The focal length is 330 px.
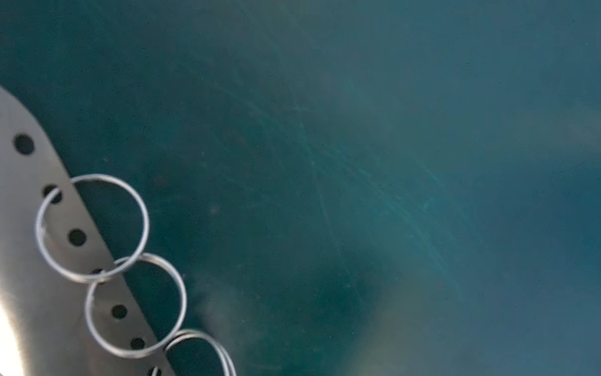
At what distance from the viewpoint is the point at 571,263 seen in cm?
17.1

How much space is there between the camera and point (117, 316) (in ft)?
0.243

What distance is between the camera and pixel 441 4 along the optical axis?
0.111 meters

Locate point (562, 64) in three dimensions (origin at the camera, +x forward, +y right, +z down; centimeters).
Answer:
(14.2, 8.4, -3.6)

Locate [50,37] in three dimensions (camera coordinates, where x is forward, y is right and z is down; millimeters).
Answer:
(62, -50, -28)

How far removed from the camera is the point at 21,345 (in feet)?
0.203

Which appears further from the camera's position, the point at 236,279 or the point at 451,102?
the point at 451,102

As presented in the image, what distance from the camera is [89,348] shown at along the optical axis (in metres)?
0.070

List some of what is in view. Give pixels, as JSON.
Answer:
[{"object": "keyring", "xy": [43, 245]}]

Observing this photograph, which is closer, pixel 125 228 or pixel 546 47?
pixel 125 228

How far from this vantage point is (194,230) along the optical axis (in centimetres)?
8.2

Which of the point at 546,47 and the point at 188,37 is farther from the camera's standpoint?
the point at 546,47

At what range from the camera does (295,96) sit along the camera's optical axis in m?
0.092

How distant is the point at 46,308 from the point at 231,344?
0.051 meters

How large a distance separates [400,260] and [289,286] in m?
0.042

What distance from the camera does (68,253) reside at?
0.066 meters

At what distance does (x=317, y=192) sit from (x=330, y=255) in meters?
0.020

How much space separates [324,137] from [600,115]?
0.119 meters
